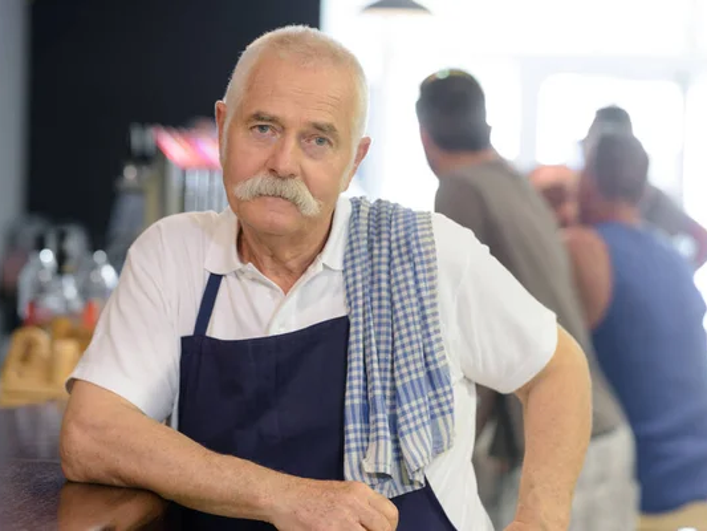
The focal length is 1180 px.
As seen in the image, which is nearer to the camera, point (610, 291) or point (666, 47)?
point (610, 291)

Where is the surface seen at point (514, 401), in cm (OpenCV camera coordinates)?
(36, 31, 267)

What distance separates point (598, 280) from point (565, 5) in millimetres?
5090

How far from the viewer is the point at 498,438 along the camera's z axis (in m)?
2.75

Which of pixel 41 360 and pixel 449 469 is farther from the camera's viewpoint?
pixel 41 360

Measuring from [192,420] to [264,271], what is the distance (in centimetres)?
25

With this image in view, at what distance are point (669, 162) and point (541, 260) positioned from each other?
5.24m

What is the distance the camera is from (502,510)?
2798mm

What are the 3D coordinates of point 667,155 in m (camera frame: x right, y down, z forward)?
(2.07, -0.72, 7.75)

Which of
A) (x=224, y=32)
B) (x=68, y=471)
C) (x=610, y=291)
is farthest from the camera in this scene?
(x=224, y=32)

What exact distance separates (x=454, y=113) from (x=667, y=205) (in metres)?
1.05

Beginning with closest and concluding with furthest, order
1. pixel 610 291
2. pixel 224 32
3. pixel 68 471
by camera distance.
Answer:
pixel 68 471 < pixel 610 291 < pixel 224 32

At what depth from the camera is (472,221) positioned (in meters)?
2.72

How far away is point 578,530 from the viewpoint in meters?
2.85

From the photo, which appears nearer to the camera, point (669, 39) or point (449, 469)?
point (449, 469)

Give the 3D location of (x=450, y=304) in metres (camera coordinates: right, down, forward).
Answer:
(0.15, 0.06, 1.77)

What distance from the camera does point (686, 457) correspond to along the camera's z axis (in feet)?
10.3

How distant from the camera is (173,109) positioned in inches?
299

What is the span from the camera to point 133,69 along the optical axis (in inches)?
301

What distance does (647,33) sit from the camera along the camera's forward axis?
7856mm

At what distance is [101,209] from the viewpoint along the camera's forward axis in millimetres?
7727

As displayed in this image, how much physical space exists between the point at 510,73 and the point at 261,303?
632 centimetres

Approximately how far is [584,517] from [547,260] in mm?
641
